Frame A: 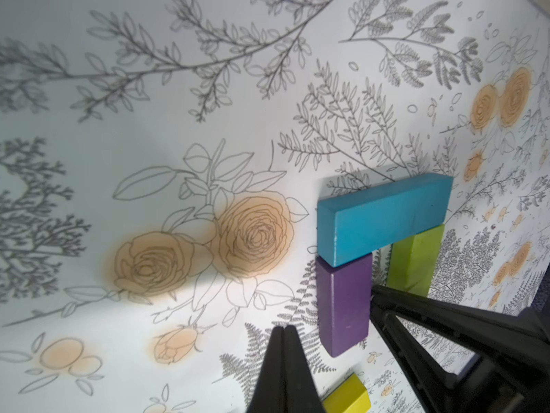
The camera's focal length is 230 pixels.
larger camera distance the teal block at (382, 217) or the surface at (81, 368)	The teal block at (382, 217)
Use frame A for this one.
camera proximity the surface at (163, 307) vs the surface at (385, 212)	The surface at (163, 307)
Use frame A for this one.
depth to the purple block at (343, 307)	5.0 in
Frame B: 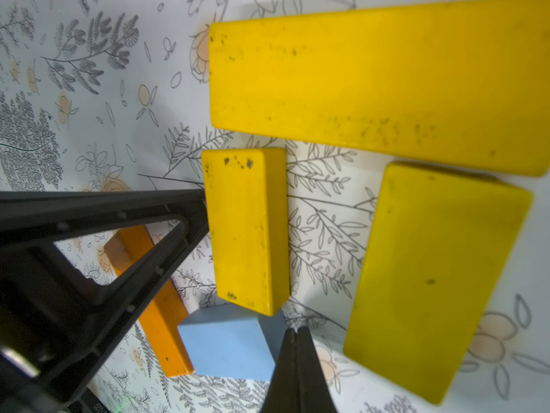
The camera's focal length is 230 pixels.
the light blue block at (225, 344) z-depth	4.2 in
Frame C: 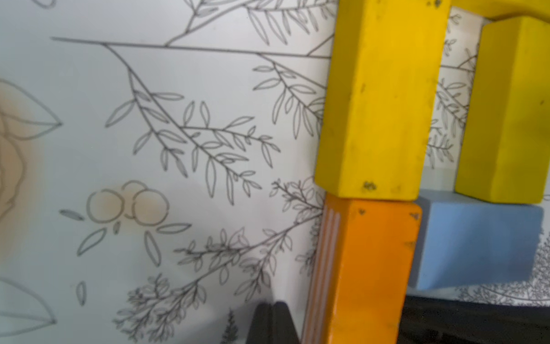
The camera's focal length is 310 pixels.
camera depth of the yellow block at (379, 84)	3.3 in
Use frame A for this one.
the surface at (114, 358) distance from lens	3.7 in
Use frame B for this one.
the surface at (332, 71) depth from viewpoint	2.4 in
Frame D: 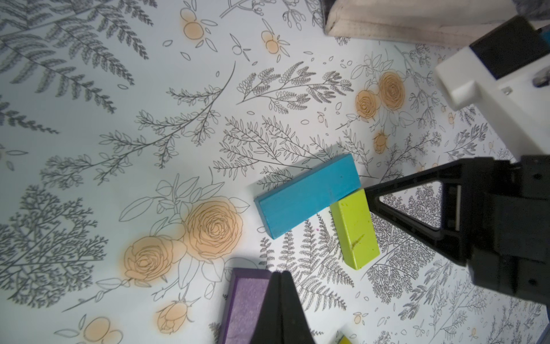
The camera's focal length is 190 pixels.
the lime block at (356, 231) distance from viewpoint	6.5 in
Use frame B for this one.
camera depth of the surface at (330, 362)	3.9 in
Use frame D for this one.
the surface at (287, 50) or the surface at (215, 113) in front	The surface at (215, 113)
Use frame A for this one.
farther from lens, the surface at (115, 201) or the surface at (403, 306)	The surface at (403, 306)
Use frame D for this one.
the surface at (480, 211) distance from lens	4.8 in
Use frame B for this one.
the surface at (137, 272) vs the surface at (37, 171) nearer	The surface at (137, 272)
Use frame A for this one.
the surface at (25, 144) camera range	2.6 in
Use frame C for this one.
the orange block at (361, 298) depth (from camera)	3.7 in
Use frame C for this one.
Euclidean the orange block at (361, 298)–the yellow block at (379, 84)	2.3 in
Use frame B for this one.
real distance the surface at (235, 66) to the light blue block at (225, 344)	4.1 in
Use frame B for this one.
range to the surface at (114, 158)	6.1 in
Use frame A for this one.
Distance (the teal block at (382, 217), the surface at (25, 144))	5.4 in
